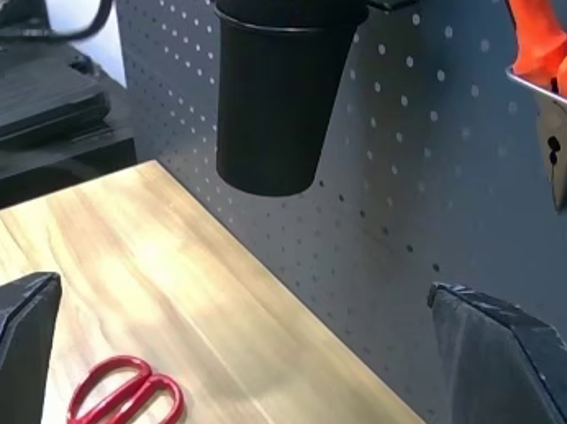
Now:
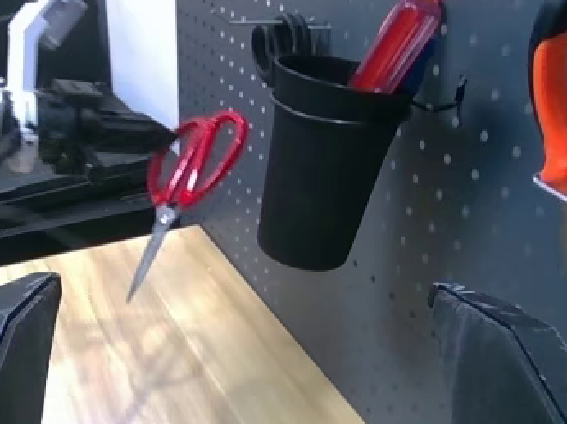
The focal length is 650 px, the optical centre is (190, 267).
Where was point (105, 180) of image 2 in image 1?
[53, 123]
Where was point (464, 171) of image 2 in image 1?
[429, 72]
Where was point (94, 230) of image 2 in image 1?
[46, 176]
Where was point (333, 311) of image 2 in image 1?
[303, 235]
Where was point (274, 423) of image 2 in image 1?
[253, 355]
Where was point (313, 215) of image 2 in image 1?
[274, 137]
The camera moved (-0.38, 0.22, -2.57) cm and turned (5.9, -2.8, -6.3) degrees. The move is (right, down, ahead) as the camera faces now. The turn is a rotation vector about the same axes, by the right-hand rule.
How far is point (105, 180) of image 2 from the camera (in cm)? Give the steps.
Match in image 1: (53, 123)
Lens distortion: small
With the camera's turn undone = (53, 123) rotated by (-5.9, 2.8, 6.3) degrees = (101, 181)
Parallax in x = 101 - 105 = -4 px, too small to triangulate
Estimated depth ≈ 112.2 cm
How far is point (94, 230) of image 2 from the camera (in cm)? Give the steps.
Match in image 1: (46, 176)
Lens distortion: small
With the camera's turn undone = (46, 176) rotated by (-5.9, 2.8, 6.3) degrees = (87, 231)
Parallax in x = 87 - 94 = -7 px, too small to triangulate
Estimated depth ≈ 107.0 cm
